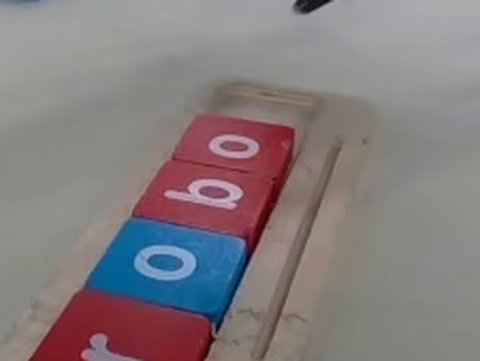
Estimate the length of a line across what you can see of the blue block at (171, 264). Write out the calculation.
Real span ≈ 3.1 cm
Endpoints: (108, 247), (237, 283)
Span in the image = √((237 − 108)² + (283 − 247)²) = 134 px
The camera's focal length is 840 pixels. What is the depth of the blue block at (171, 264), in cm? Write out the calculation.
Distance from the camera = focal length × real span ÷ span in the image = 840 × 3.1 ÷ 134 = 19.4 cm
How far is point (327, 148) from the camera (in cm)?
25.4
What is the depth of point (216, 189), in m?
0.220
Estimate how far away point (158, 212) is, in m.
0.210
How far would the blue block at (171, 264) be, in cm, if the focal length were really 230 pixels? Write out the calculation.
Distance from the camera = focal length × real span ÷ span in the image = 230 × 3.1 ÷ 134 = 5.3 cm
